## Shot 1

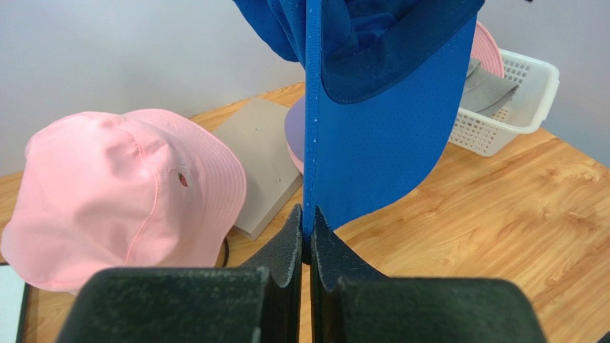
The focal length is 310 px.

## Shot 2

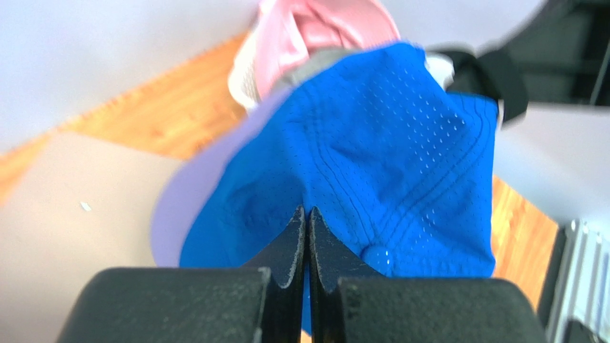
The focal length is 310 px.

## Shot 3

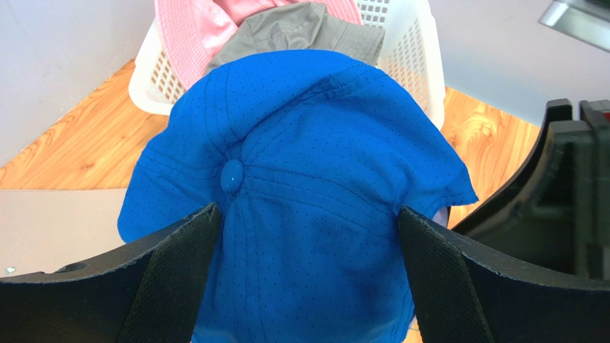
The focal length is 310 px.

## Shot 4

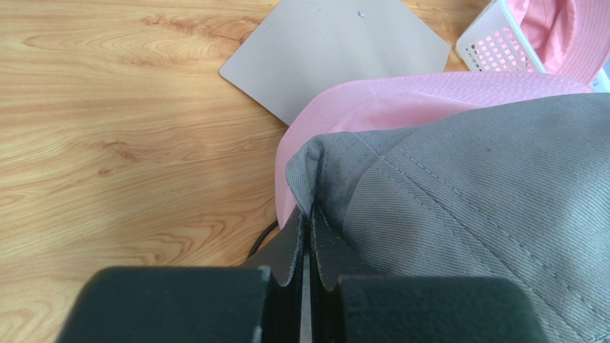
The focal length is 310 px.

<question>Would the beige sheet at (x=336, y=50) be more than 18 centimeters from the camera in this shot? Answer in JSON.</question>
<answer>{"value": true}</answer>
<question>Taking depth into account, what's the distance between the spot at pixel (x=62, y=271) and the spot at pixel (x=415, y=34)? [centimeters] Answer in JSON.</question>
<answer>{"value_cm": 49.6}</answer>
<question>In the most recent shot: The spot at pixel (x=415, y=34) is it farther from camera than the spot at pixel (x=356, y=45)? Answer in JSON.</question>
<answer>{"value": true}</answer>
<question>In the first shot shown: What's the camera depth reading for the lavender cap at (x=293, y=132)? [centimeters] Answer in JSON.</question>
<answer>{"value_cm": 48.2}</answer>
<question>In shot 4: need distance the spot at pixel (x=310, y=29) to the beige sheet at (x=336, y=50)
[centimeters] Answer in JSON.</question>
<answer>{"value_cm": 3.8}</answer>
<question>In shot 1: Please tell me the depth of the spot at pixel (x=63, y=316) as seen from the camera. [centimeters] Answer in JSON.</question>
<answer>{"value_cm": 41.1}</answer>
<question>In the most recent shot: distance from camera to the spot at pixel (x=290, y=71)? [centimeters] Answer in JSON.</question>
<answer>{"value_cm": 32.8}</answer>
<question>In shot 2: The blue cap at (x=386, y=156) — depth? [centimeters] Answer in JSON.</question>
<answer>{"value_cm": 16.9}</answer>
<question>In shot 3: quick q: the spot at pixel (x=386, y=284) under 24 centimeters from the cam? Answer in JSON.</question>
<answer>{"value": true}</answer>
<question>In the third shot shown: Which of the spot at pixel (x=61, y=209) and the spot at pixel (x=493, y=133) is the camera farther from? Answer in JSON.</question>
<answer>{"value": "spot at pixel (x=493, y=133)"}</answer>
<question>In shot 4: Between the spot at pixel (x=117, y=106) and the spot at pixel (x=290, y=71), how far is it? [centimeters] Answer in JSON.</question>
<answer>{"value_cm": 16.7}</answer>
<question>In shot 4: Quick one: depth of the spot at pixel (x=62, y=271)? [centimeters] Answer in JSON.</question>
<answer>{"value_cm": 20.2}</answer>
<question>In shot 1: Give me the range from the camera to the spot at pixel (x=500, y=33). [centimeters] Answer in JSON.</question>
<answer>{"value_cm": 69.0}</answer>
